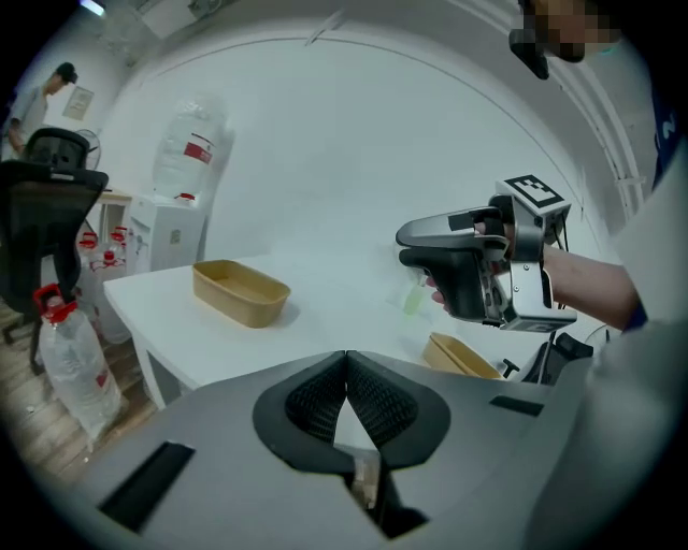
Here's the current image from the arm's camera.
Operator: I need to know which is nearer the camera, the spot at pixel (463, 269) or the spot at pixel (312, 396).
Robot: the spot at pixel (312, 396)
Operator: I need to know which is nearer the camera, the spot at pixel (405, 128) or the spot at pixel (284, 332).
Robot: the spot at pixel (284, 332)
Operator: I need to know which is nearer the camera, the spot at pixel (316, 298) or the spot at pixel (364, 331).
Robot: the spot at pixel (364, 331)
Operator: What's the depth of the spot at pixel (397, 190) in this frame (m)?
Robot: 0.649 metres
